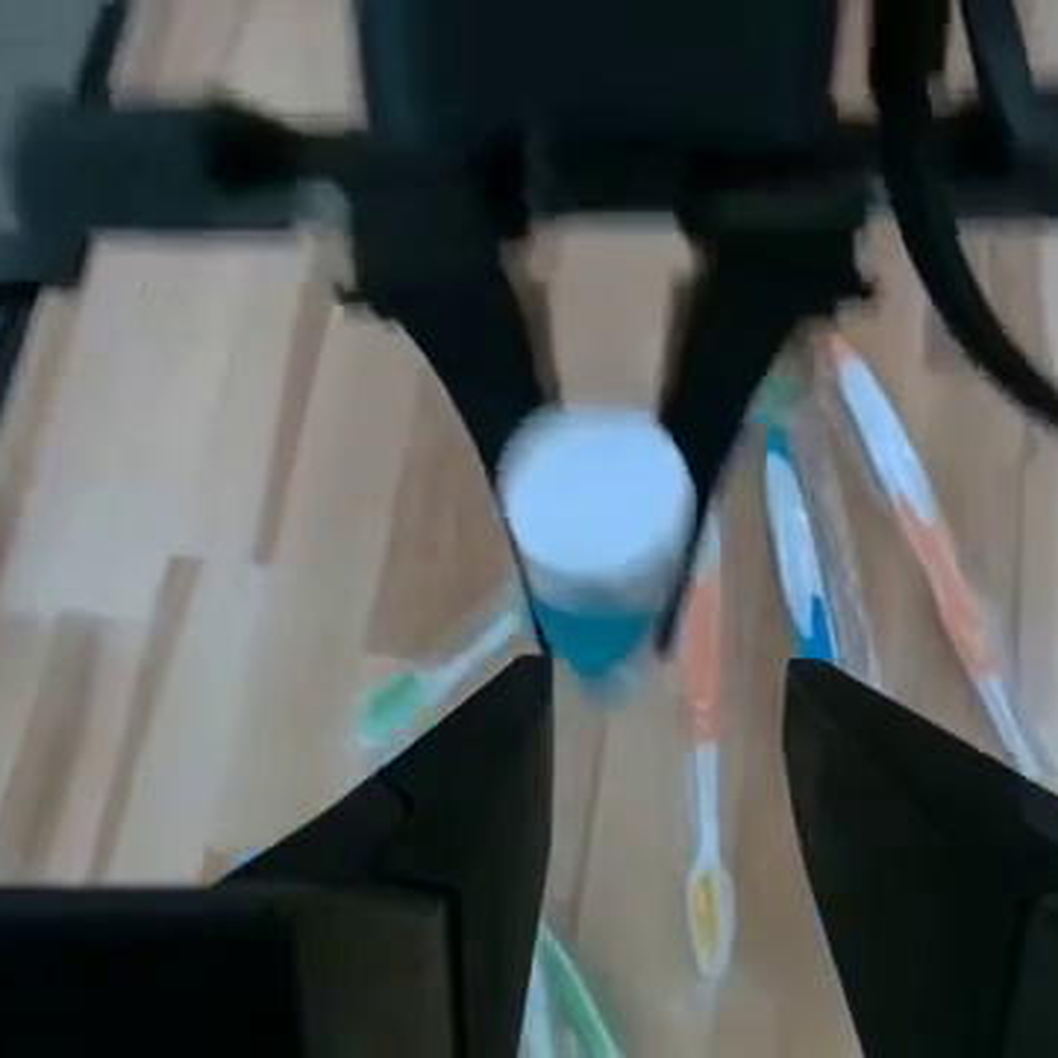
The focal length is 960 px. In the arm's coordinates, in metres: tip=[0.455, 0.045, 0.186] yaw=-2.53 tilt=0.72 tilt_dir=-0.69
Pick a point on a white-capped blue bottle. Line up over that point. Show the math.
White-capped blue bottle: pixel (595, 474)
Where the gripper would land: (759, 795)
Offset right in the image ≈ -0.008 m
Offset up in the image ≈ 0.027 m
Image right, in the arm's axes = (cos(yaw), sin(yaw)) = (cos(-2.53), sin(-2.53)) = (-0.819, -0.574)
Image up, in the arm's axes = (-sin(yaw), cos(yaw)) = (0.574, -0.819)
Move = offset right × image right + offset up × image up = -0.008 × (-0.819, -0.574) + 0.027 × (0.574, -0.819) = (0.022, -0.018) m
Goal = tip + move = (0.455, 0.045) + (0.022, -0.018) = (0.477, 0.027) m
Length of the move = √(0.022² + (-0.018)²) = 0.028 m
Lined up already (within 0.02 m)? 0.028 ≥ 0.02, so no
